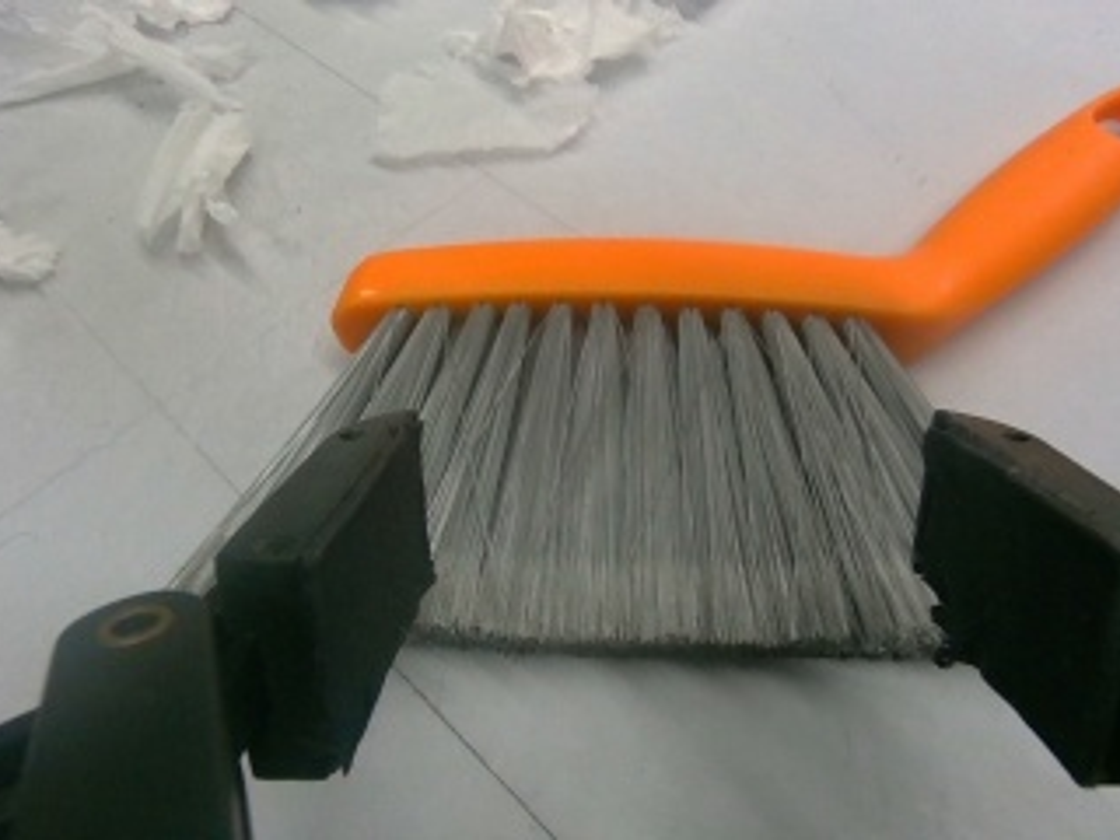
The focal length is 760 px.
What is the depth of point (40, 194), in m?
0.186
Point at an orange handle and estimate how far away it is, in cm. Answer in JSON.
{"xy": [1041, 201], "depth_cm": 16.4}
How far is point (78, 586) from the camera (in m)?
0.134
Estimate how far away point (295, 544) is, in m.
0.066
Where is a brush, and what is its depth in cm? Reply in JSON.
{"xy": [659, 390], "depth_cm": 12.9}
